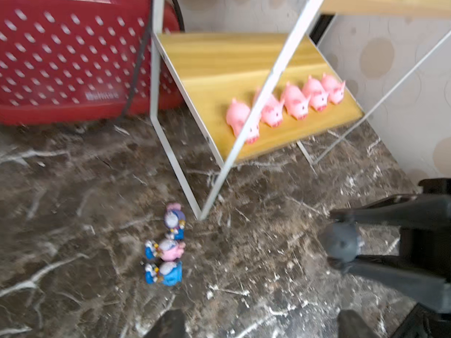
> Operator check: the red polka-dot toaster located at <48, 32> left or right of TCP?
left
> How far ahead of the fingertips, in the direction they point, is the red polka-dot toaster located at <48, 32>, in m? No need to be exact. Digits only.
0.26
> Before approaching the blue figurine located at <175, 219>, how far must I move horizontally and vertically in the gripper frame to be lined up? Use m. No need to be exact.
0.12 left, 0.12 down
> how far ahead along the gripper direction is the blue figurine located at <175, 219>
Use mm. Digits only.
238
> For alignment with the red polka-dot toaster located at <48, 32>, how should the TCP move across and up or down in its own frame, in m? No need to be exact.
0.24 left, 0.10 up
